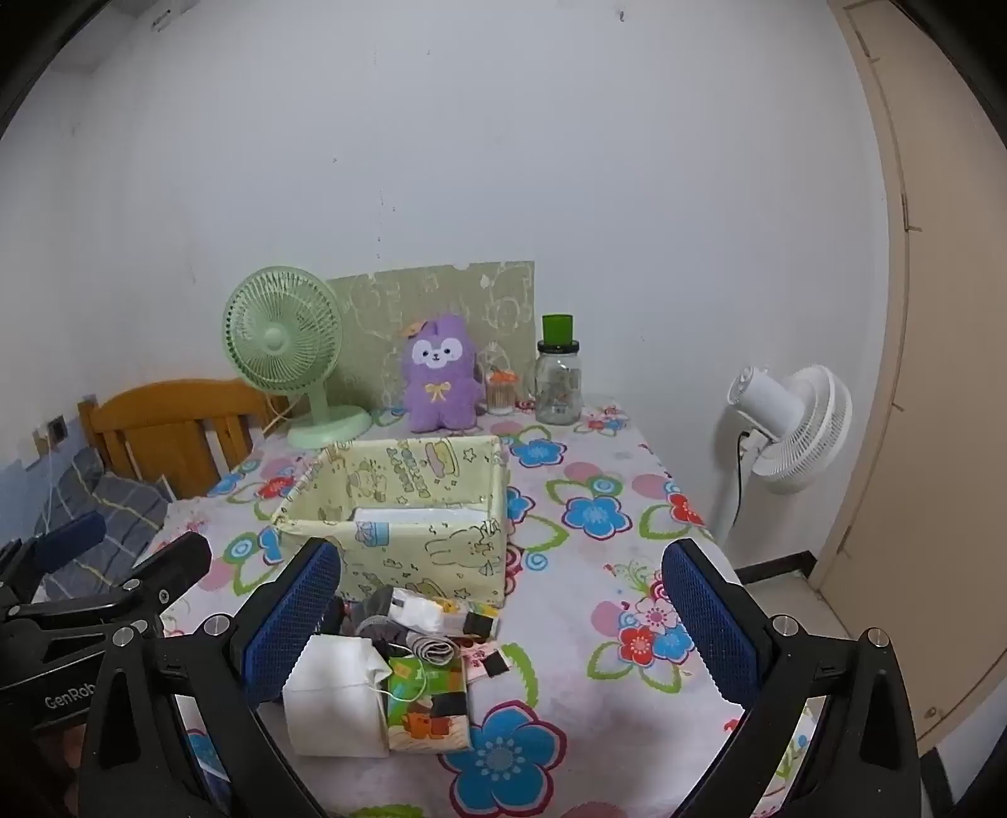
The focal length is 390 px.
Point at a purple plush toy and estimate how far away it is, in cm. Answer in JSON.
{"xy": [438, 356], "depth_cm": 66.9}
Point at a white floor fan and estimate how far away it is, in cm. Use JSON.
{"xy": [802, 416], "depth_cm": 59.6}
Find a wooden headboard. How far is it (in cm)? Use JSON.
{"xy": [180, 441], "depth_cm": 79.1}
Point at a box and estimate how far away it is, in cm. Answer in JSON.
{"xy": [414, 512], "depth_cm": 43.2}
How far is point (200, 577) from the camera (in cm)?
11.1
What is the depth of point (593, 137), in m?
0.583
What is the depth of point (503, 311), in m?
0.731
